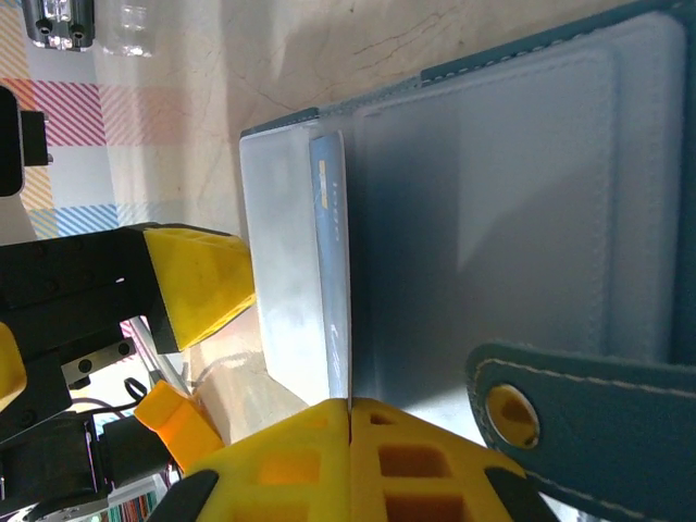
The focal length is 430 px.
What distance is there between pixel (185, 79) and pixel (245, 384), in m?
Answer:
About 0.174 m
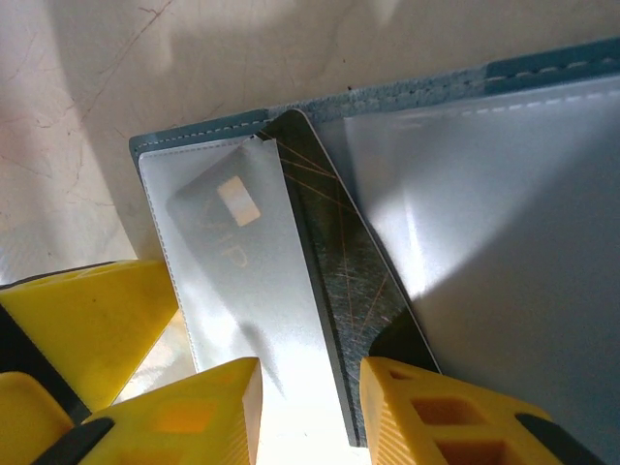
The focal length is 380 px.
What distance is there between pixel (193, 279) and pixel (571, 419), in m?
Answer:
About 0.096 m
